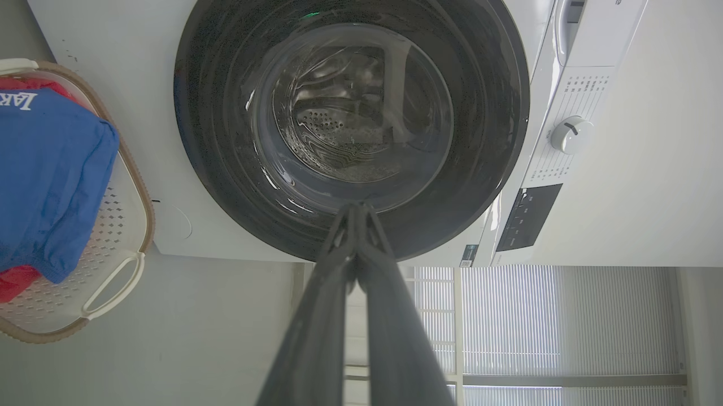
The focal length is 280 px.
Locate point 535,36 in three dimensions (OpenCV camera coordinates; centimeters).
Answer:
(22.8, -20.5, 34.7)

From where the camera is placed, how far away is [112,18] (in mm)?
357

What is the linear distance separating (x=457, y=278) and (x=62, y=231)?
1.976 metres

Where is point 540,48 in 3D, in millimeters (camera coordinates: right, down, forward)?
(239, -193, 356)

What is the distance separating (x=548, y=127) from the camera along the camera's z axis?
0.425 metres

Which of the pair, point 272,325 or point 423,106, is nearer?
point 423,106

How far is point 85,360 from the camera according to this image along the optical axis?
1.565 ft

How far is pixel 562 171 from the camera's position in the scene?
47.8 cm

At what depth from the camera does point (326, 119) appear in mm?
468

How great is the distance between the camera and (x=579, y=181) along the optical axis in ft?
1.627

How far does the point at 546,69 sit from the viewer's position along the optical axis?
37.3 centimetres

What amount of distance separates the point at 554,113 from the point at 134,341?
93.0cm

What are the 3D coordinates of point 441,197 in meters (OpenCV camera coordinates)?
(0.137, 0.005, 0.459)

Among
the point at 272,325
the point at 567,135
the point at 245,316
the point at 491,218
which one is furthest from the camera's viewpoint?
the point at 272,325

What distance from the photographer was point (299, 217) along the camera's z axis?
0.496 m

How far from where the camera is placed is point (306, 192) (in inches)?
20.25

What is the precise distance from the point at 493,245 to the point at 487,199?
0.177m

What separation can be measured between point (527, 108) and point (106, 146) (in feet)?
1.863

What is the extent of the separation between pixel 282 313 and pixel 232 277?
689mm

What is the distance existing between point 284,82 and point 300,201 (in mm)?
201

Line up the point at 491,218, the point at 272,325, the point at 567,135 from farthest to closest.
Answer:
the point at 272,325 > the point at 491,218 > the point at 567,135

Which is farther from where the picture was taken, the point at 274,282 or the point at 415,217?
the point at 274,282

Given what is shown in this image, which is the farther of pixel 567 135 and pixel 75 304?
pixel 567 135
